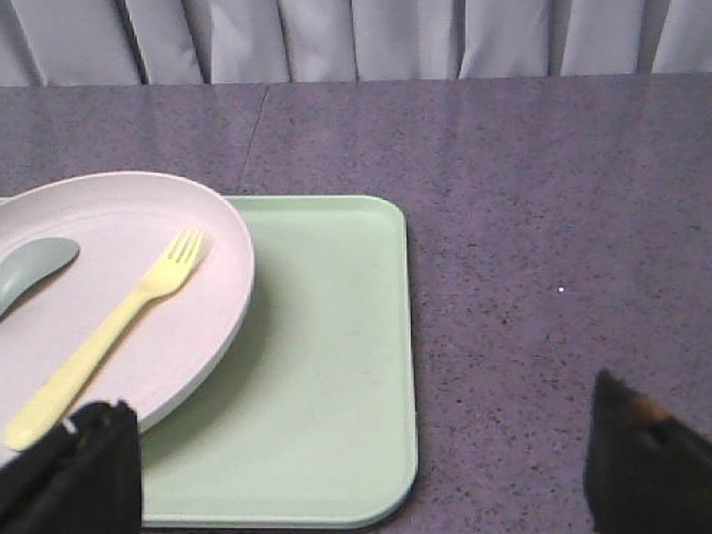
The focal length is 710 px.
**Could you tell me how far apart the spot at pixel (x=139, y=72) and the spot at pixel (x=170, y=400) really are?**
477 mm

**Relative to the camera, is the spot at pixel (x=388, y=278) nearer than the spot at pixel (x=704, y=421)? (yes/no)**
no

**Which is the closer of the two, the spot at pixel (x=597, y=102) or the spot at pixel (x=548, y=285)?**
the spot at pixel (x=548, y=285)

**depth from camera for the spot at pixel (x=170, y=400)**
348 mm

